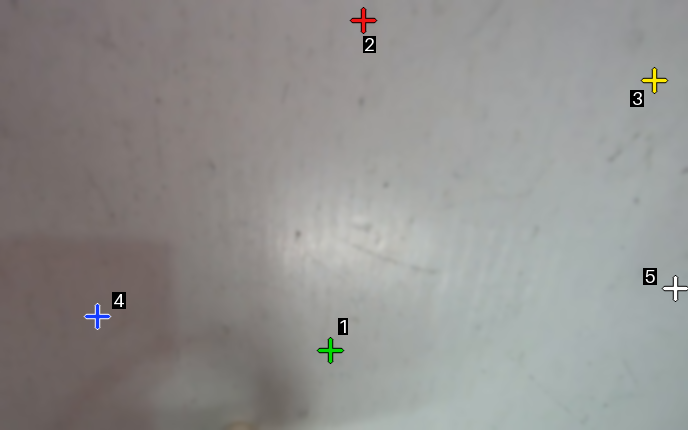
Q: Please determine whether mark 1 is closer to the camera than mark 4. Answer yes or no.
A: No.
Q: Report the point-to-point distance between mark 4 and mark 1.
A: I get 5.2cm.
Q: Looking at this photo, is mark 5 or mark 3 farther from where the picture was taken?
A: Probably mark 5.
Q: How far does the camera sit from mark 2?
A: Maybe 7.7cm.
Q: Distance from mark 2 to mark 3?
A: Best guess: 6.6cm.
